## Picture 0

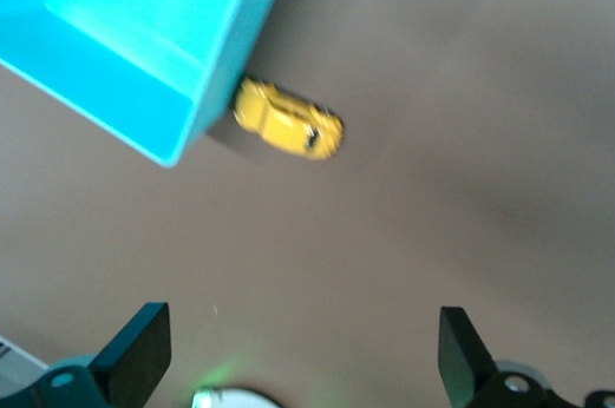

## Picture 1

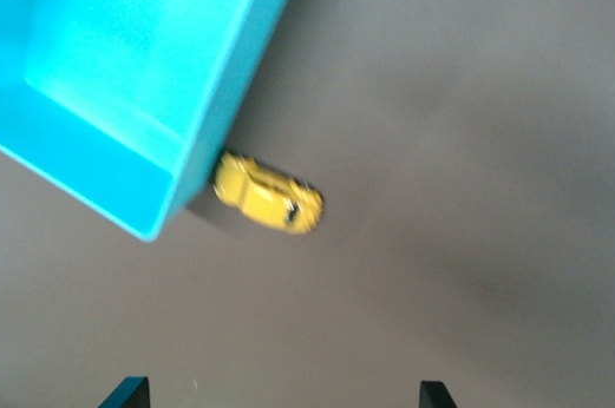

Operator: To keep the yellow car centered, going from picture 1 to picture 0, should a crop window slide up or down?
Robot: Up
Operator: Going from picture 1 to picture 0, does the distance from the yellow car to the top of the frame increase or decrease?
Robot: Decrease
